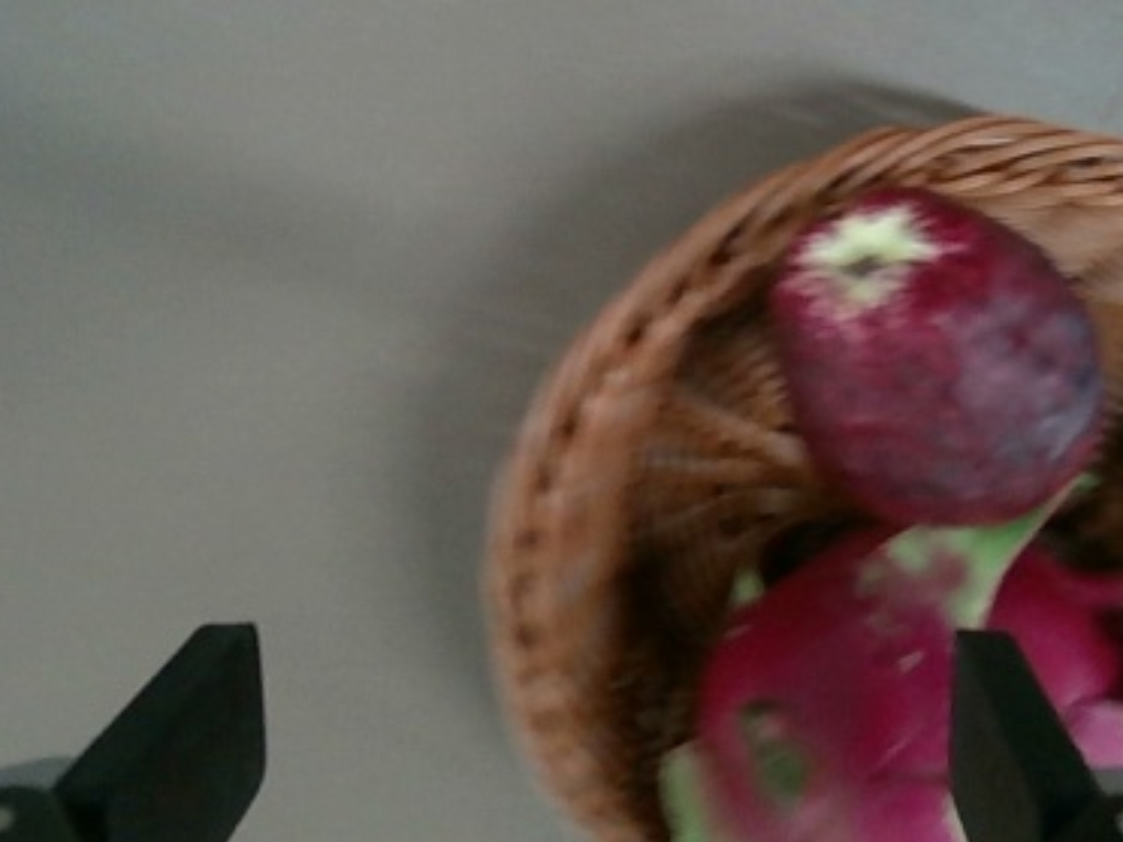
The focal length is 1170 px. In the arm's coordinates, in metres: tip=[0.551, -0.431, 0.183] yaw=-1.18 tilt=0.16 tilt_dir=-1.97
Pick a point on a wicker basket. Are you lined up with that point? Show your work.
Wicker basket: at (659, 469)
Going straight down, the gripper lands at: (582, 427)
Error right in the picture ≈ 0.021 m
Error up in the picture ≈ -0.027 m
Picture right, in the arm's axes = (cos(yaw), sin(yaw)) = (cos(-1.18), sin(-1.18)) = (0.381, -0.925)
Picture up, in the arm's axes = (-sin(yaw), cos(yaw)) = (0.925, 0.381)
Move = error right × picture right + error up × picture up = 0.021 × (0.381, -0.925) + (-0.027) × (0.925, 0.381) = (-0.017, -0.030) m
New position = tip + move = (0.551, -0.431) + (-0.017, -0.030) = (0.534, -0.461) m
Distance to move = √((-0.017)² + (-0.030)²) = 0.034 m
Lined up (within 0.02 m)? 0.034 ≥ 0.02, so no
